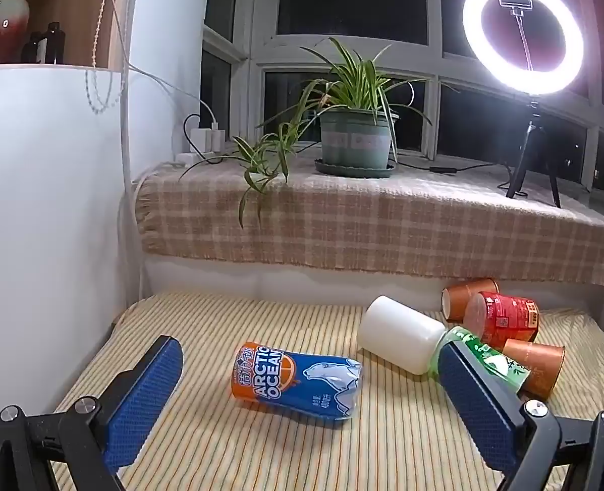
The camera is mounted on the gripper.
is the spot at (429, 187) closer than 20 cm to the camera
no

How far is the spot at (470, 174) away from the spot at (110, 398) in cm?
83 cm

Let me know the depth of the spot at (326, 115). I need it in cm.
51 cm

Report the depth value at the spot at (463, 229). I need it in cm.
43 cm

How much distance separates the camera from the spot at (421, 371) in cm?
33 cm

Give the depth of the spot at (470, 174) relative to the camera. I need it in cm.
70 cm

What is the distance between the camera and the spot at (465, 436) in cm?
25 cm

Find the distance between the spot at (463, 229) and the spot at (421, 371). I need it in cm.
23 cm

